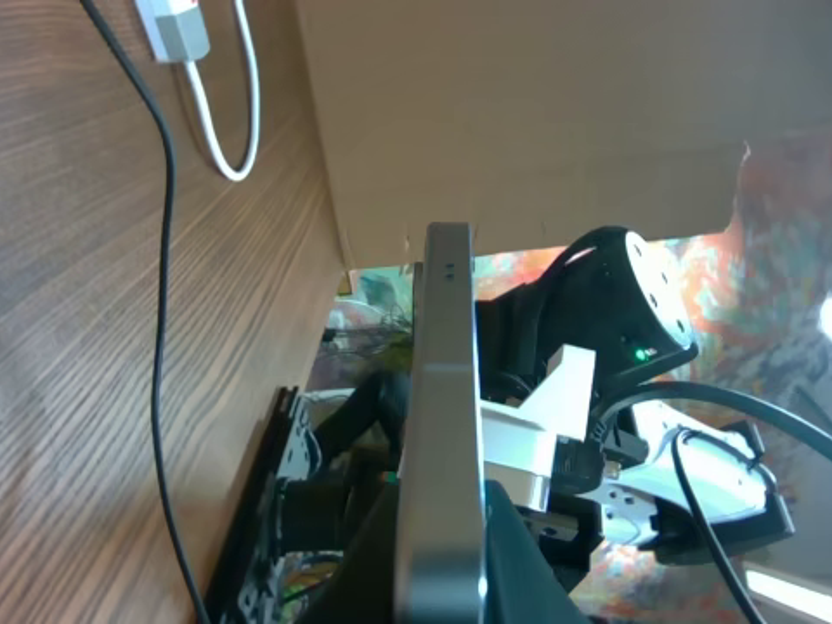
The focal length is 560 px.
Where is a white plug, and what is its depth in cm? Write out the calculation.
Location: (184, 45)
Endpoints: (146, 31), (207, 31)
Size in pixels = 207 - 146 = 61 px
True size ~ 4.3 cm
Distance = focal length * true size / size in pixels = 560 * 4.3 / 61 = 39.5 cm
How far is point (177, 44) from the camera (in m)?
0.387
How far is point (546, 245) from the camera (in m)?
0.936
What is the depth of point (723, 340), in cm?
287.4
